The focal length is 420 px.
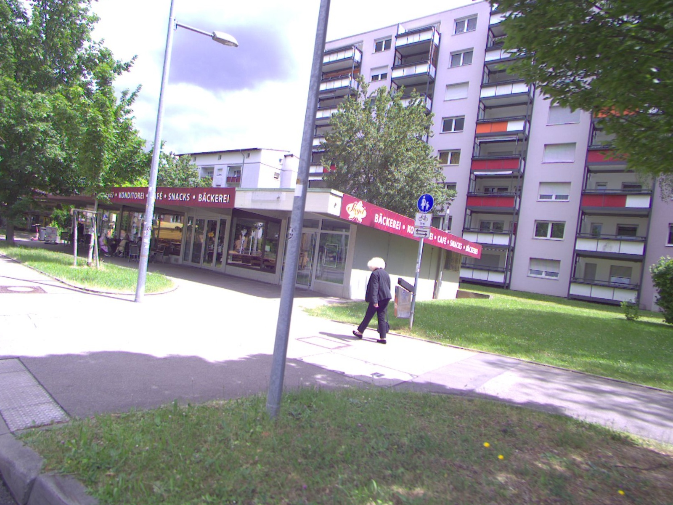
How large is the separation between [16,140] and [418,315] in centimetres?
2025

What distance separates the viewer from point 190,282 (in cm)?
1516

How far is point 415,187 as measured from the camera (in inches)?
1077

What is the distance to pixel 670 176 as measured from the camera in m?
2.64

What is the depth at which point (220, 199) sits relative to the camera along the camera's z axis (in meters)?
15.8

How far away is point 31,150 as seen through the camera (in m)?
19.4

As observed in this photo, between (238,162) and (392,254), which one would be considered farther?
(238,162)

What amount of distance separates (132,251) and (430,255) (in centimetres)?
1511

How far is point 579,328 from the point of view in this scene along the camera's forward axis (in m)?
13.0

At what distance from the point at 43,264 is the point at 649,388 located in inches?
623

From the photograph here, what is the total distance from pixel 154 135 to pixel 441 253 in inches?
622

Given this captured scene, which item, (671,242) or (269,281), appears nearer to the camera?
(269,281)

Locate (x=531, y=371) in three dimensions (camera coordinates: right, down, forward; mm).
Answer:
(3182, 1865, 6766)

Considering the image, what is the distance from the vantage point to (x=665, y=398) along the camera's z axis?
598 cm

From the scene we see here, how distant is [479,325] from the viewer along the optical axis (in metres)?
11.6

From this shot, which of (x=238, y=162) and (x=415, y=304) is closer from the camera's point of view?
(x=415, y=304)

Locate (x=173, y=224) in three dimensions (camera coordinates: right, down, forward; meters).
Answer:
(-13.73, -2.30, 34.80)

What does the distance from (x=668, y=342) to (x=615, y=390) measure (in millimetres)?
7733

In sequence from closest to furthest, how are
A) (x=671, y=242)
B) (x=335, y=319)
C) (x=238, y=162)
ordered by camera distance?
(x=335, y=319) → (x=671, y=242) → (x=238, y=162)

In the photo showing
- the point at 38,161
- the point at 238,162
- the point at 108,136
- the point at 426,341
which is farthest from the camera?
the point at 238,162

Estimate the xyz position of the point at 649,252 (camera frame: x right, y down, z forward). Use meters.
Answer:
(19.54, 0.01, 26.28)

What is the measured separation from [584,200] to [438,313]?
19.4 m

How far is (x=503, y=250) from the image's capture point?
3130 cm
